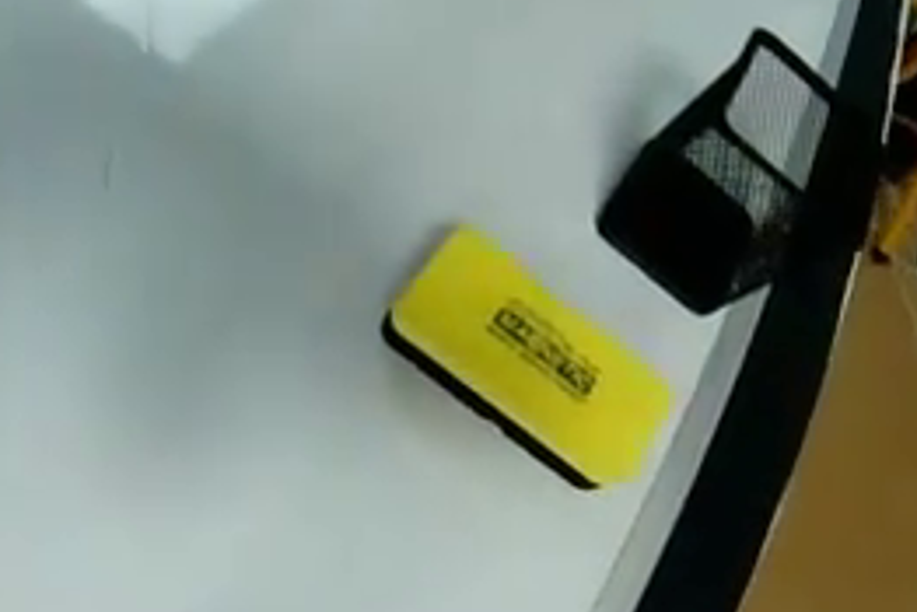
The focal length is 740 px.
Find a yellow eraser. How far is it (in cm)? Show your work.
Location: (477, 319)
Opposite edges: (419, 274), (646, 456)
Apparent size = √((646 - 419)² + (456 - 274)²) = 291 px
Physical size ≈ 11.0 cm
Depth = focal length · physical size / apparent size = 740 · 11.0 / 291 = 28.0 cm
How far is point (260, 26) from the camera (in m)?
0.296
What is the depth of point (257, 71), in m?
0.289
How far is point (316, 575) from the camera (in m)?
0.248
